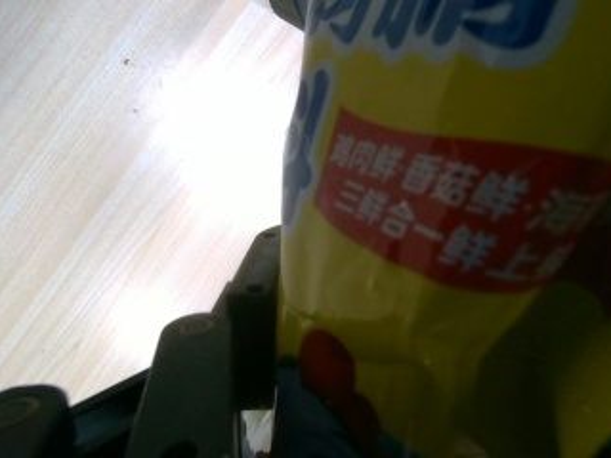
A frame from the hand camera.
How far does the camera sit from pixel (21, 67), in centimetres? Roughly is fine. 16
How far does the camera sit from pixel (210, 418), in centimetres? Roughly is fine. 6
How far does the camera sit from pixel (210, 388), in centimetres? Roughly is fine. 6
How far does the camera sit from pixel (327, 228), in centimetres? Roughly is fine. 6
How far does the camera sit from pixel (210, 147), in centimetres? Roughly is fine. 29
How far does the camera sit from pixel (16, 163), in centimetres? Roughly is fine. 18
